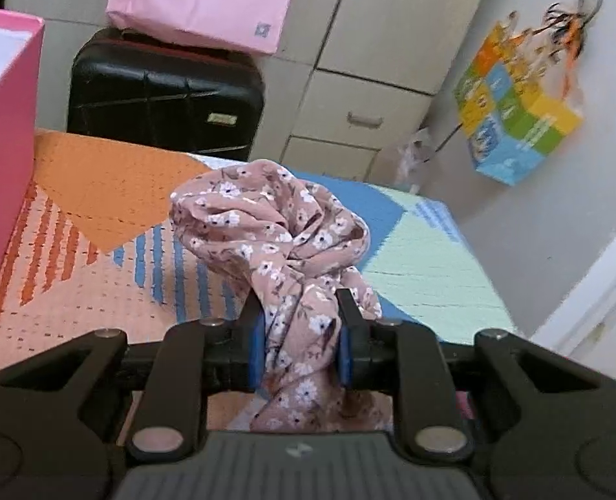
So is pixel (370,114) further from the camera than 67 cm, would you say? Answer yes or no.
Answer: Yes
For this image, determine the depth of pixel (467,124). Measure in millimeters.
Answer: 893 mm
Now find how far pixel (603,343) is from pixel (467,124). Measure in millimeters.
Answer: 532 mm
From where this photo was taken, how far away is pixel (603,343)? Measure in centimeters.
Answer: 83.4 cm
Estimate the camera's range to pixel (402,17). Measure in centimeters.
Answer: 100.1 cm
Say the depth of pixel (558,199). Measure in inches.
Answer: 31.1 in
